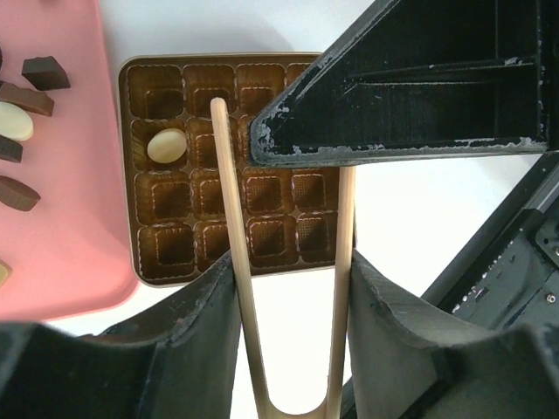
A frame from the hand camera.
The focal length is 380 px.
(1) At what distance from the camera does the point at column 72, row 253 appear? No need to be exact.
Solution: Looks like 34 cm.
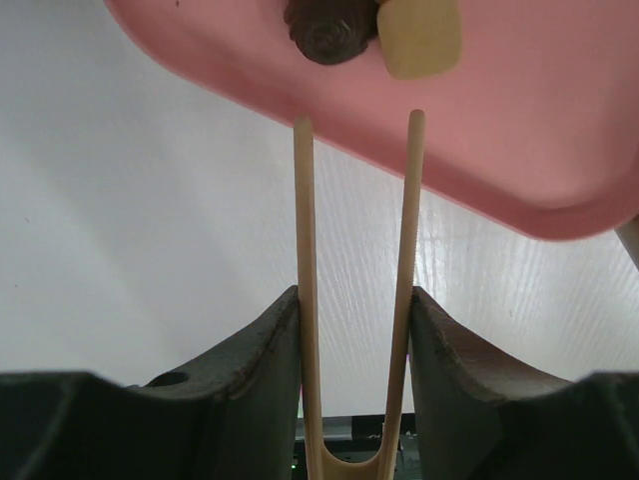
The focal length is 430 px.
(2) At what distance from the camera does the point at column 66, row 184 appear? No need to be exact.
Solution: Looks like 21 cm.
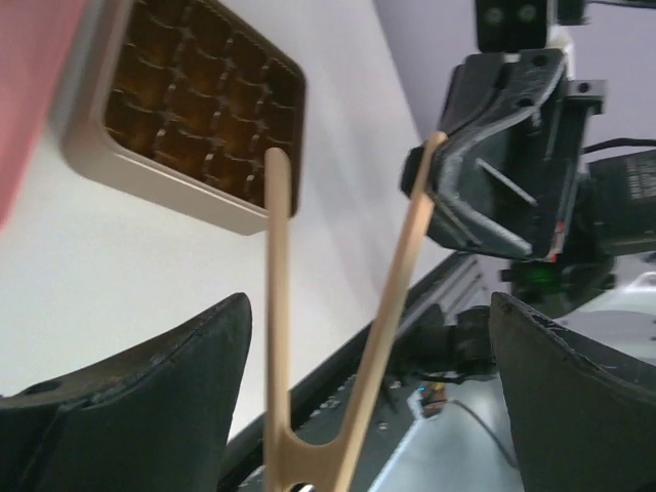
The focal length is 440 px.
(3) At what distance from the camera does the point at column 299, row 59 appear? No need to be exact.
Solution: Looks like 57 cm.
